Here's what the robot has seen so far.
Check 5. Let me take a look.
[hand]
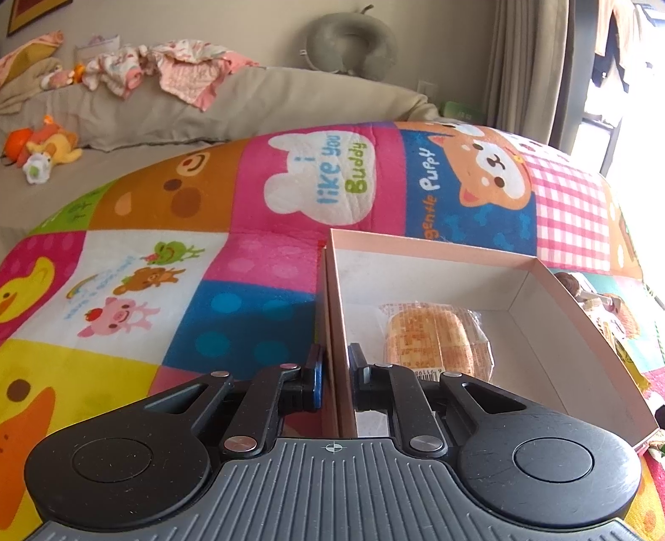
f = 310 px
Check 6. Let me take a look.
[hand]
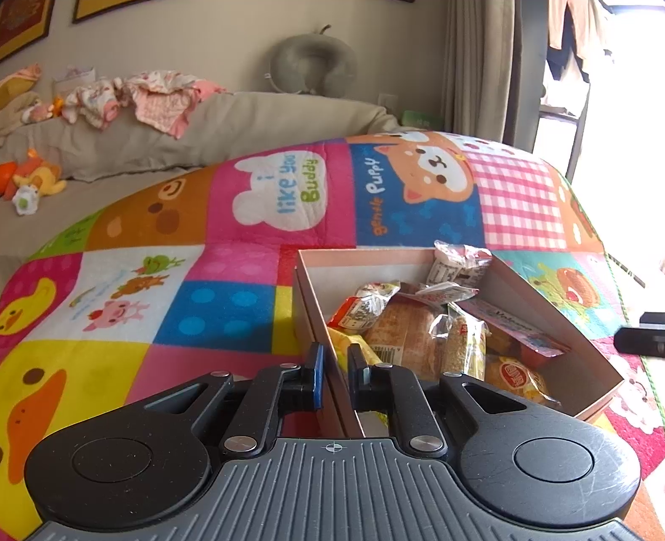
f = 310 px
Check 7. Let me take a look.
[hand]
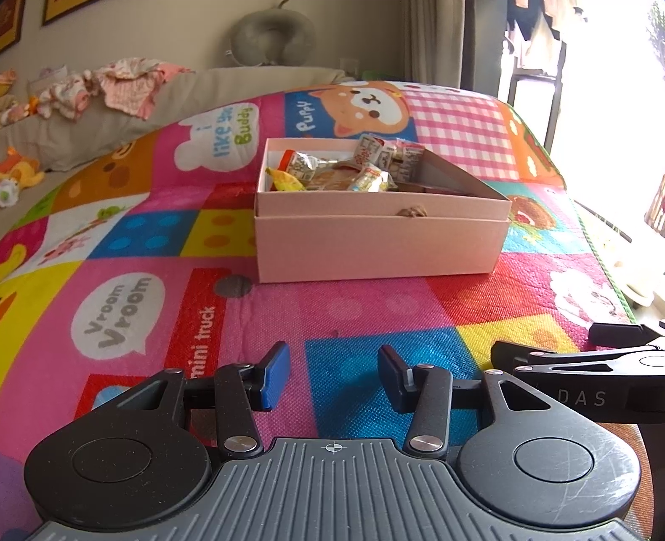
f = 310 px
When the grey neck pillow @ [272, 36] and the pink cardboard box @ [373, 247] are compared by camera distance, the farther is the grey neck pillow.
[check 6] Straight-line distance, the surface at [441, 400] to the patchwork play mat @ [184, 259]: 14.0 inches.
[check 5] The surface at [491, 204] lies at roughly 14.4 inches from the camera.
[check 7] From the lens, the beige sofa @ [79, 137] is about 33.6 inches away.
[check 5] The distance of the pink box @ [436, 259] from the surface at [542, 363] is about 5.0 inches.
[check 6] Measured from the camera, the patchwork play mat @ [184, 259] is 14.3 inches away.
